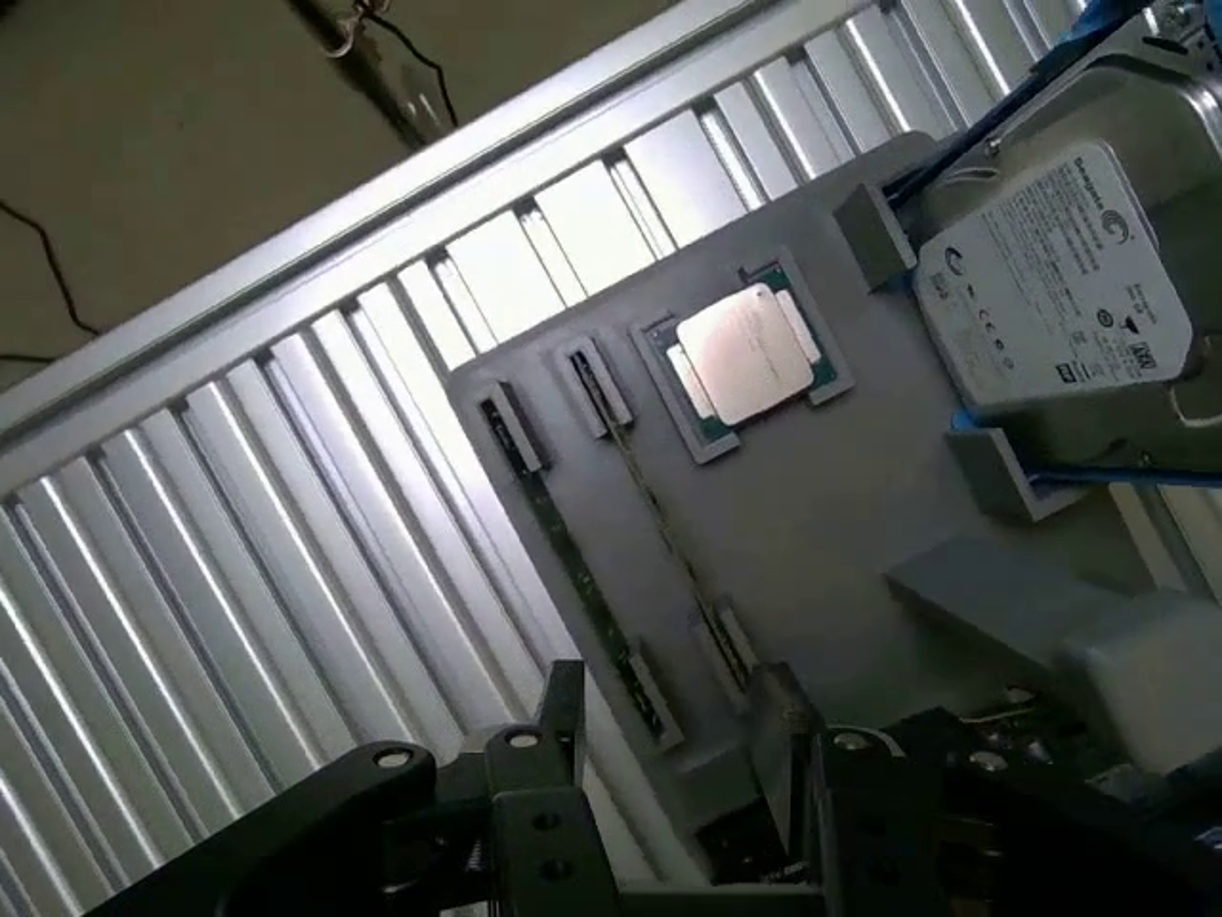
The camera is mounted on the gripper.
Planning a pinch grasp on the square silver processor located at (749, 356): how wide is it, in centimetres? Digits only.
5

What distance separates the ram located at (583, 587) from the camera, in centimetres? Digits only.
28

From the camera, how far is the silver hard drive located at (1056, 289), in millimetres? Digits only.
196

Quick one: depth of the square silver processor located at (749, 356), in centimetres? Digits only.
27

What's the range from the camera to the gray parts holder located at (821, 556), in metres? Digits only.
0.28

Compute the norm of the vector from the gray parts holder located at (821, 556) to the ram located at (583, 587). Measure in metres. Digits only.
0.09

